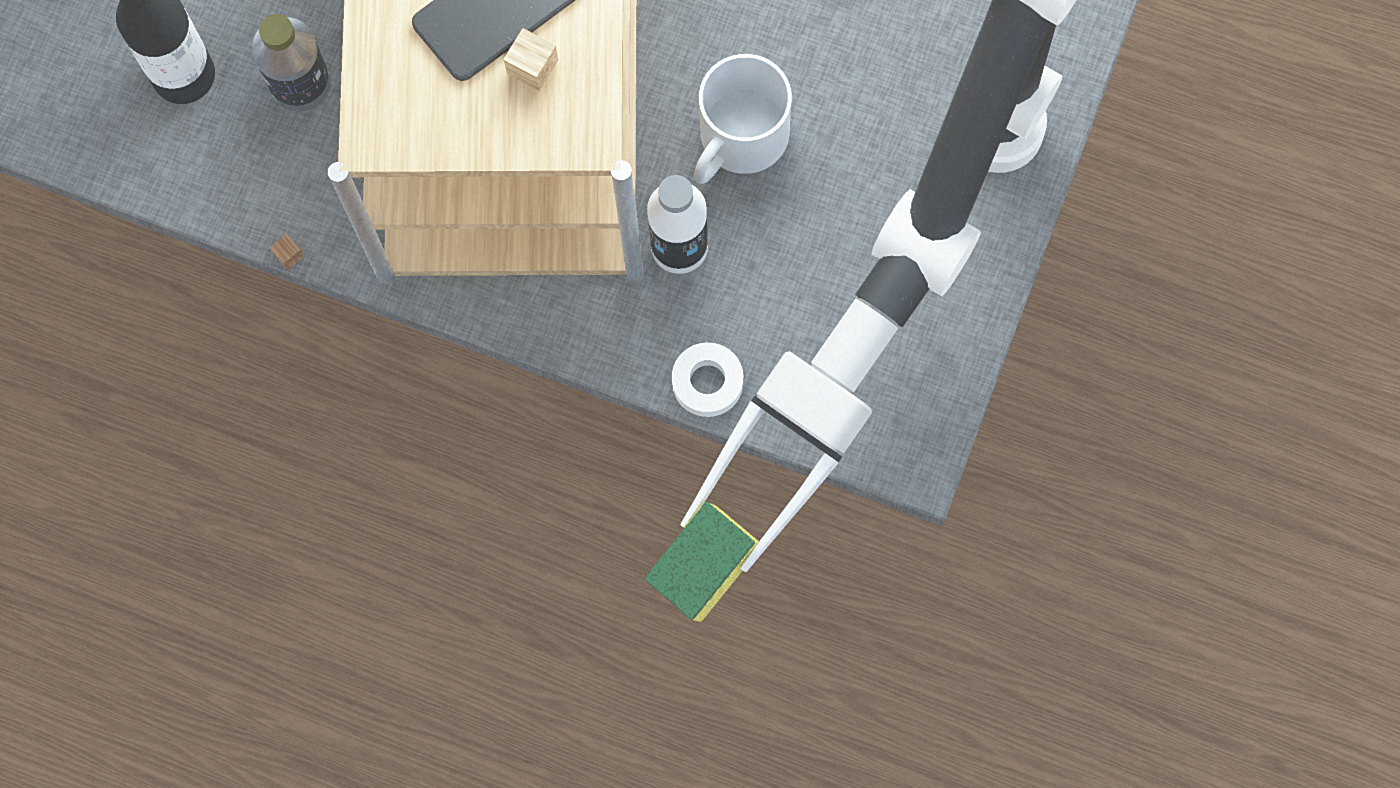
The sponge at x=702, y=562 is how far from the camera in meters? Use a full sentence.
The distance from the camera to the sponge at x=702, y=562 is 2.09 m.
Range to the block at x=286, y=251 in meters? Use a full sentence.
The range from the camera to the block at x=286, y=251 is 2.26 m.
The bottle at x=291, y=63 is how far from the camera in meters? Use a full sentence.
In this image, the depth of the bottle at x=291, y=63 is roughly 2.22 m.
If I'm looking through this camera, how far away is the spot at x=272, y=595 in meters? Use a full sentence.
Looking through the camera, the spot at x=272, y=595 is about 2.98 m away.
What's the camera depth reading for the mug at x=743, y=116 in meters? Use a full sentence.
From where the picture was taken, the mug at x=743, y=116 is about 2.31 m away.
